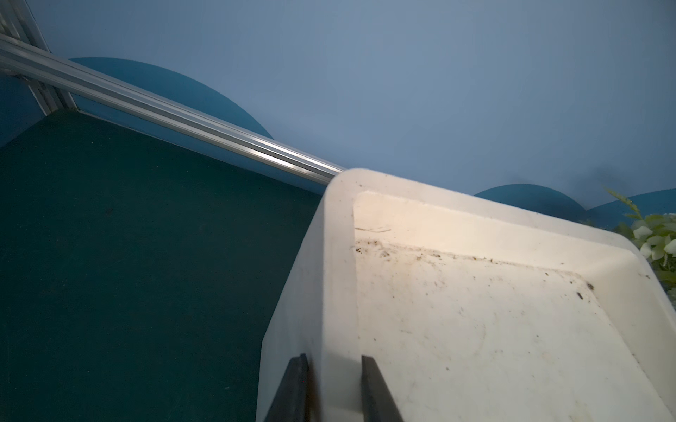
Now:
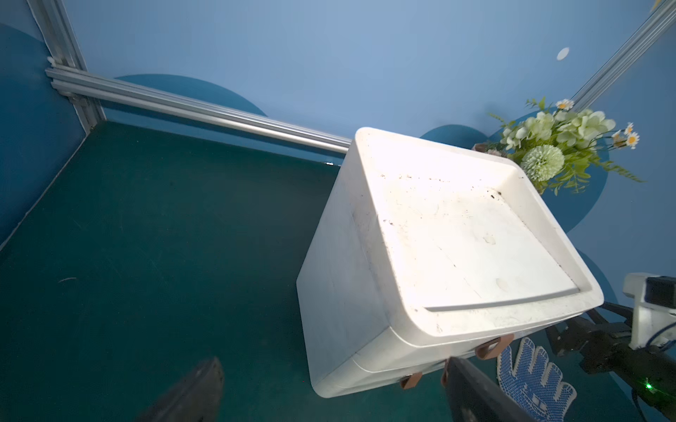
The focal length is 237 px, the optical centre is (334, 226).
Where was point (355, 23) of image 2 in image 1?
[401, 18]
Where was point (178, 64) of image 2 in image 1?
[151, 51]
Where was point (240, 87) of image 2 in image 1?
[232, 90]
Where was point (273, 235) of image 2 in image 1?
[217, 314]
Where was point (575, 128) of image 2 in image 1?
out of view
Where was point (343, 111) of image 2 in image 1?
[370, 142]
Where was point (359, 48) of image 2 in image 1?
[403, 58]
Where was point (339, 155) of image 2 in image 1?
hidden
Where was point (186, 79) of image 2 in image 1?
[164, 72]
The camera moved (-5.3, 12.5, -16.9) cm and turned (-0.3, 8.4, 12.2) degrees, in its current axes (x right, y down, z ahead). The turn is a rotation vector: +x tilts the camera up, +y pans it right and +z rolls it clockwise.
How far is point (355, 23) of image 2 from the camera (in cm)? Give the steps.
Match in image 1: (401, 18)
Lens distortion: small, but non-square pixels can throw off triangulation
Estimated depth ≈ 45.8 cm
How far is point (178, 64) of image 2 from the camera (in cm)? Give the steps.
Match in image 1: (151, 51)
Lens distortion: small, but non-square pixels can throw off triangulation
Estimated depth ≈ 47.2 cm
